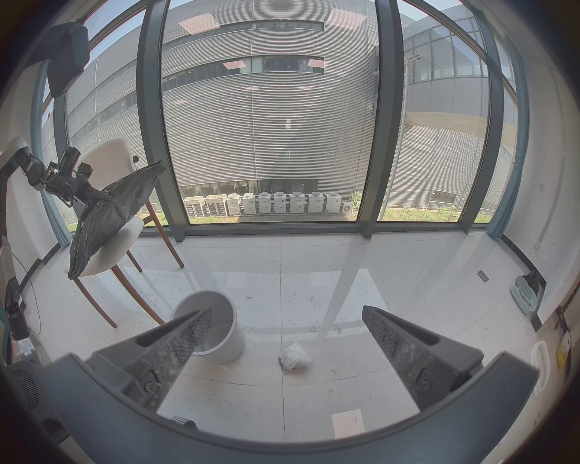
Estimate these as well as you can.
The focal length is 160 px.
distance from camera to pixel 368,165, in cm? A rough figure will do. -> 100
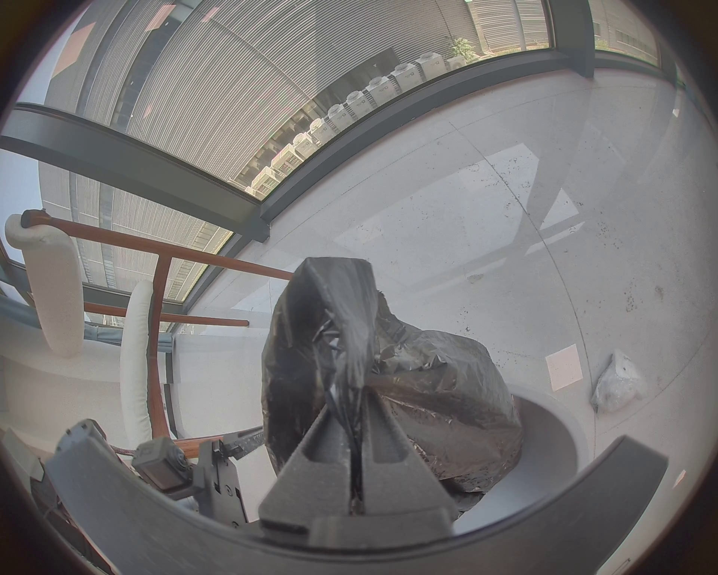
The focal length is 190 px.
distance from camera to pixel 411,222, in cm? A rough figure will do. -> 44
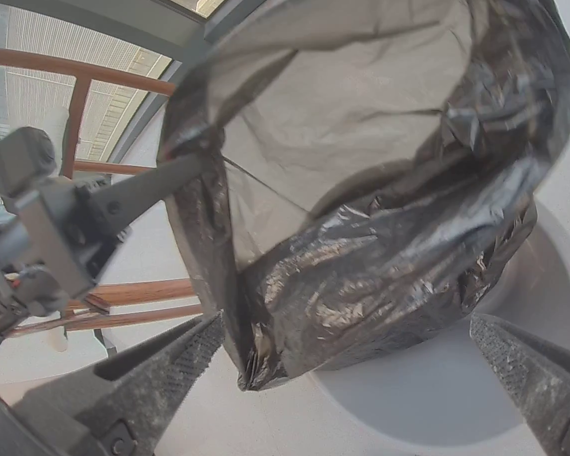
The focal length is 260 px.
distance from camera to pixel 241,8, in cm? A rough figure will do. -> 61
